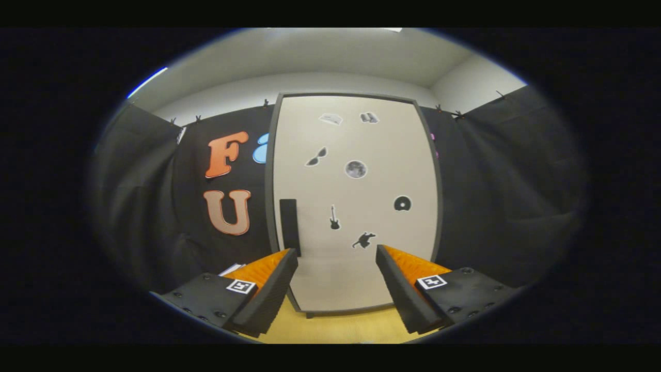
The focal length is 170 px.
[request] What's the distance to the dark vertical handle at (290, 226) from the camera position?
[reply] About 323mm.
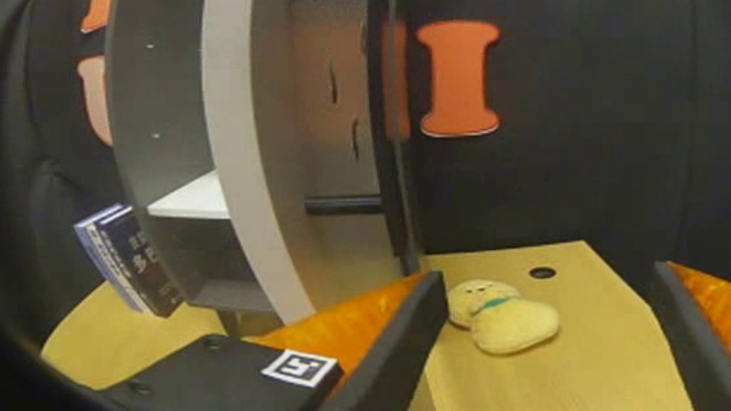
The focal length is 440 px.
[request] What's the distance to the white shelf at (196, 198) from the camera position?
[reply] About 689mm.
